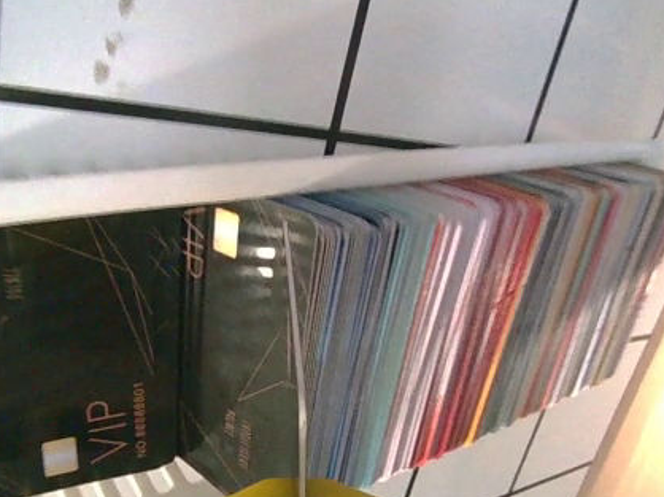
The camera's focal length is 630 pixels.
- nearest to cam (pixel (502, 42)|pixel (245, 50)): pixel (245, 50)
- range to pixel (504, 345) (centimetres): 20
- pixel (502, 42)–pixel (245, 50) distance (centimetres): 10
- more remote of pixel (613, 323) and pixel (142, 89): pixel (613, 323)
